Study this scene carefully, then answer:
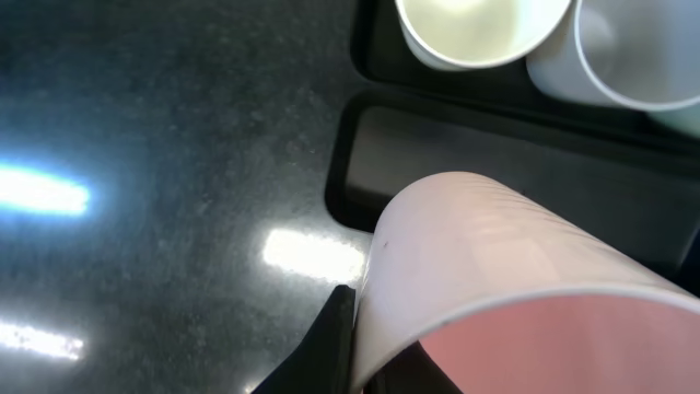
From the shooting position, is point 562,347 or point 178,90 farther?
point 178,90

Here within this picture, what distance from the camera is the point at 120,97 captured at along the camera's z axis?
0.27m

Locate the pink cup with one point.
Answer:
(492, 273)

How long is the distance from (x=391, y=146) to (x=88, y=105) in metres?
0.23

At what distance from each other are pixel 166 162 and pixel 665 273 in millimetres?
382

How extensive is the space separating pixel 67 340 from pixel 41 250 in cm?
8.1

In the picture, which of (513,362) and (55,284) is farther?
(55,284)

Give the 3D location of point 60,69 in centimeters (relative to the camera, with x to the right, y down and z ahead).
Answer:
(-21.3, -9.7, 26.4)

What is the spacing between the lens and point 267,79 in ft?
0.84

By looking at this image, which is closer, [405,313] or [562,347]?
[405,313]

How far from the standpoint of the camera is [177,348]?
0.29 m

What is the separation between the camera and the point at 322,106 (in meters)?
0.26

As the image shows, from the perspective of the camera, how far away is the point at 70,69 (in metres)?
0.26

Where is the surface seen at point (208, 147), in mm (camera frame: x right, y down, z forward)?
(-102, -38, 267)

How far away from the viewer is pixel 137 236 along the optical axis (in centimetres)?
28.1

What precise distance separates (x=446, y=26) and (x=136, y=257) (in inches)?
11.45

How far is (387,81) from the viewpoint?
0.25 metres

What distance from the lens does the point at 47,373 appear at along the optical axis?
306 millimetres
